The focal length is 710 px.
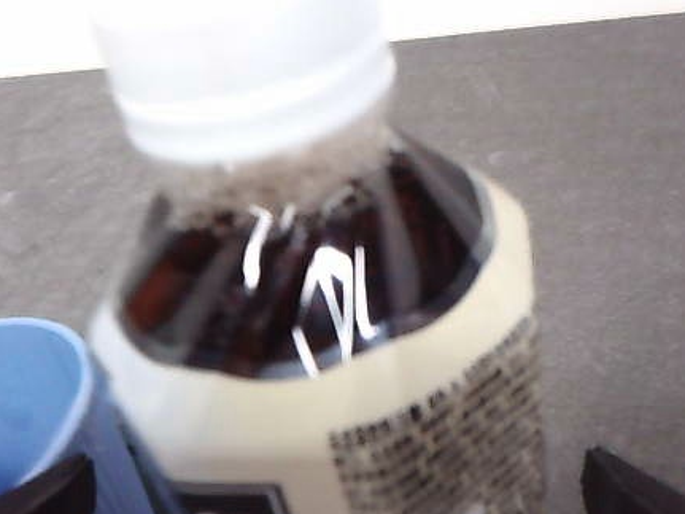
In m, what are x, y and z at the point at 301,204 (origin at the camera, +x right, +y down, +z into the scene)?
(-0.005, -0.006, 0.087)

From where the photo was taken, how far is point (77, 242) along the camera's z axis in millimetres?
451

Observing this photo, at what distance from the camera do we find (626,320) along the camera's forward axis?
0.31 metres

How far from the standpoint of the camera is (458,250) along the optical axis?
91mm

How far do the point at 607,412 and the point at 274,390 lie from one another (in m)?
0.22

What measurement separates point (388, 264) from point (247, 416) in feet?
0.08

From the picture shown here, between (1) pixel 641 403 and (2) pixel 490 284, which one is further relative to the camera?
(1) pixel 641 403

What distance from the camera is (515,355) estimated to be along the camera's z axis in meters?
0.10

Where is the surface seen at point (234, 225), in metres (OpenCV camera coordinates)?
(-0.013, -0.004, 0.088)

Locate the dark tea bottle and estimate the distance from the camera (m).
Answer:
(326, 384), 0.082 m

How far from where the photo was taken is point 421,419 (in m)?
0.09

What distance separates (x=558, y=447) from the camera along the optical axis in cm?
26.3

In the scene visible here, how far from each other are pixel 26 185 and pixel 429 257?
1.663 feet

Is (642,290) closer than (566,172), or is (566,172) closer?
(642,290)

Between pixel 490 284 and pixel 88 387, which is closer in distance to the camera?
pixel 490 284

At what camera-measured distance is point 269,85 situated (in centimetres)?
8.6

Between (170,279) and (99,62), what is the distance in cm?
67.5

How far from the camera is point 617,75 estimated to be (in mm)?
486
